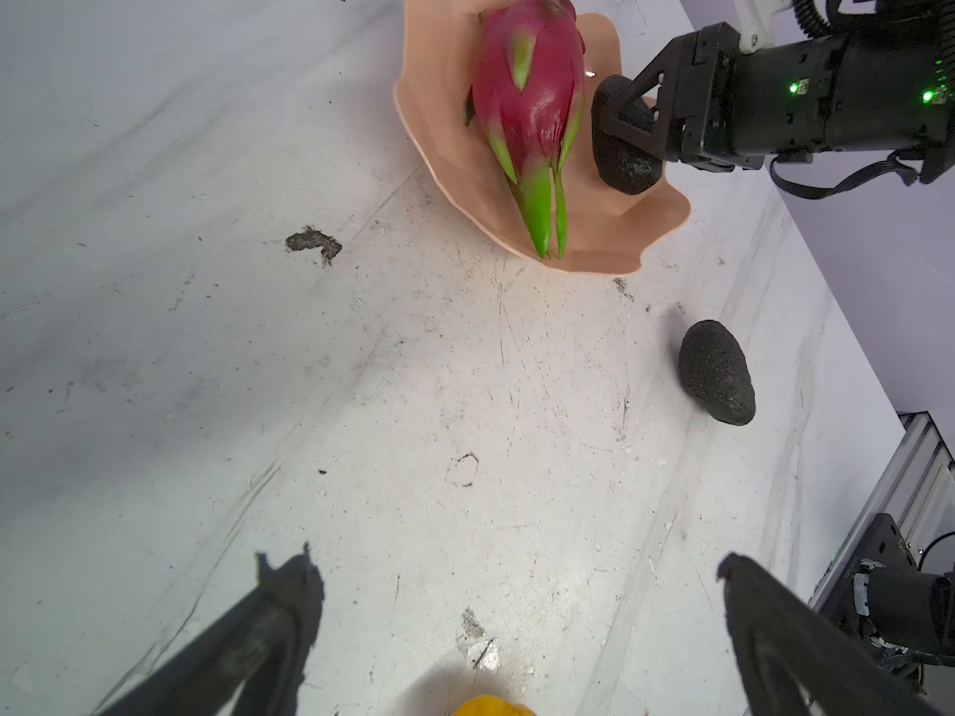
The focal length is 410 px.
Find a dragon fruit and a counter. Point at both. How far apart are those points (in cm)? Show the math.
Dragon fruit: at (531, 100), depth ≈ 27.2 cm
Counter: at (395, 399), depth ≈ 26.0 cm
Offset across the image ≈ 20.6 cm
Depth offset = 27.2 − 26.0 = 1.2 cm
Total distance = √(offset across the image² + depth offset²) = √(20.6² + 1.2²) = 20.6 cm
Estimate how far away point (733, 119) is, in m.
0.246
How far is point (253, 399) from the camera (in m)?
0.227
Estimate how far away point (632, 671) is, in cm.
28.1
